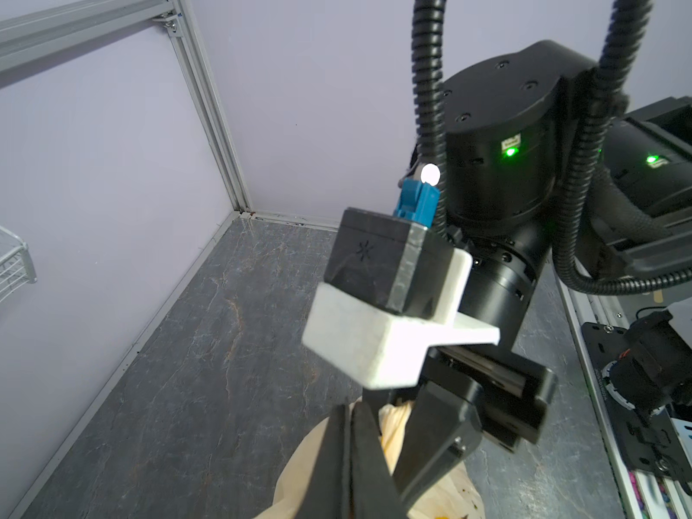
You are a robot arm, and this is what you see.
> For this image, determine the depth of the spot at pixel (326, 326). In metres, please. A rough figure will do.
0.09 m
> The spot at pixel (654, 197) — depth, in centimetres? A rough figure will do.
14 cm
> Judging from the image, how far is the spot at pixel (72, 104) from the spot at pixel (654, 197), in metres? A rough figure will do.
0.59 m
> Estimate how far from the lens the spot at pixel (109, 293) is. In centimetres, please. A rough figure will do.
47 cm
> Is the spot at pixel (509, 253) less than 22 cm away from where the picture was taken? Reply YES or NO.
YES
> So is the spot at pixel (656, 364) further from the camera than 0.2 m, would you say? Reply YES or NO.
YES
